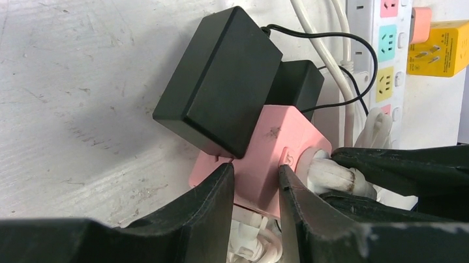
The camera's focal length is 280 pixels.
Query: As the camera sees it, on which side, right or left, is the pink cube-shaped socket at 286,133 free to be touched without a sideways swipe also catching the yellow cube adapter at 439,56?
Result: left
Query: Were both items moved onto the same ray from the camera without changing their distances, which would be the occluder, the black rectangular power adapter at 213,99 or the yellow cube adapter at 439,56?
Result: the black rectangular power adapter
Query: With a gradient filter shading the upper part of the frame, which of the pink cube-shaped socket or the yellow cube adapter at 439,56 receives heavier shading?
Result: the yellow cube adapter
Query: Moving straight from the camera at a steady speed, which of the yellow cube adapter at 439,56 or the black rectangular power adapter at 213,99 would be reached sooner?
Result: the black rectangular power adapter
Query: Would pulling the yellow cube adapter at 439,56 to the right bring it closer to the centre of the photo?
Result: no
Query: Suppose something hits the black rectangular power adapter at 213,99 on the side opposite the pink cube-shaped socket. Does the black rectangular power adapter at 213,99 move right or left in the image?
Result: right
